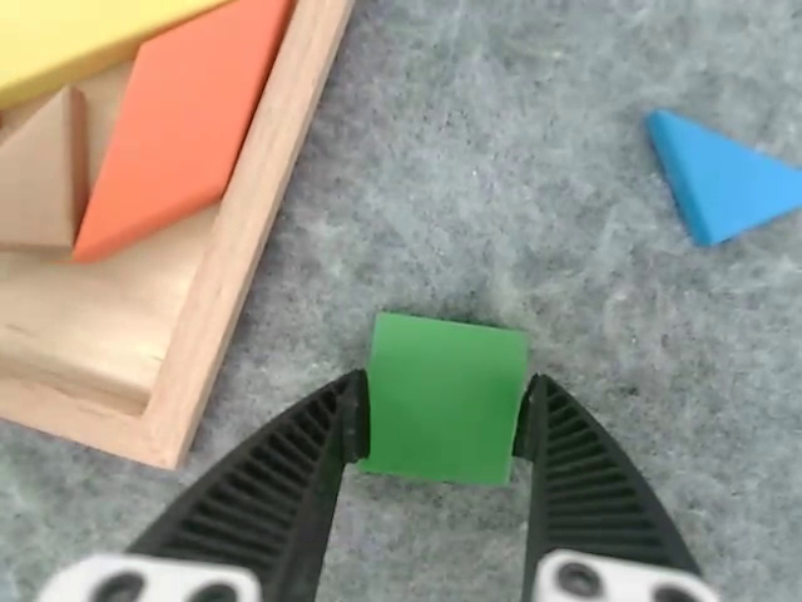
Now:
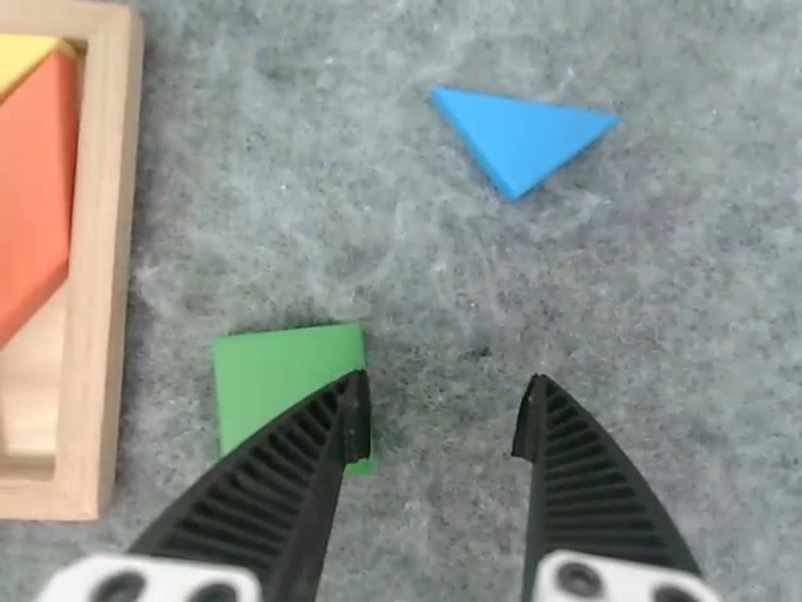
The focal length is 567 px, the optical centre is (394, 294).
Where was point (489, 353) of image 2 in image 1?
[637, 392]
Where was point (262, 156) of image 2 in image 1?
[460, 135]
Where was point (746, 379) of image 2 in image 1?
out of view
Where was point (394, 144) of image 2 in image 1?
[594, 157]
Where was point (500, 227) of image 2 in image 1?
[680, 268]
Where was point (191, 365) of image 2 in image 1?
[337, 332]
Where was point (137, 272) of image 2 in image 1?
[307, 224]
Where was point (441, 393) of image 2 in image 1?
hidden
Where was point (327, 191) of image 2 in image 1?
[516, 187]
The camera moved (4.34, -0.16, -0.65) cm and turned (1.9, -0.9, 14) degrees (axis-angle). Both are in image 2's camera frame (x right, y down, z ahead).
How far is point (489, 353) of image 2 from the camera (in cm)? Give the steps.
In image 1: (637, 392)
Lens distortion: small
Corrected for the turn = (637, 392) rotated by (-1.9, 0.9, -14) degrees = (668, 348)
Disparity in x = 668 - 489 = 179 px
Pixels from centre = 668 - 394 = 274 px
Depth = (focal length * move right - pixels from centre * move ahead) / disparity = (567 * 4.34 - 274 * (-0.65)) / 179 = (2460.78 - (-178.1)) / 179 = 2638.88 / 179 = 14.7 cm
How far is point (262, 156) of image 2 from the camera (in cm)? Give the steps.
In image 1: (460, 135)
Lens distortion: small
Corrected for the turn = (460, 135) rotated by (-1.9, 0.9, -14) degrees = (430, 143)
Disparity in x = 430 - 262 = 168 px
Pixels from centre = 430 - 394 = 36 px
Depth = (focal length * move right - pixels from centre * move ahead) / disparity = (567 * 4.34 - 36 * (-0.65)) / 168 = (2460.78 - (-23.4)) / 168 = 2484.18 / 168 = 14.8 cm
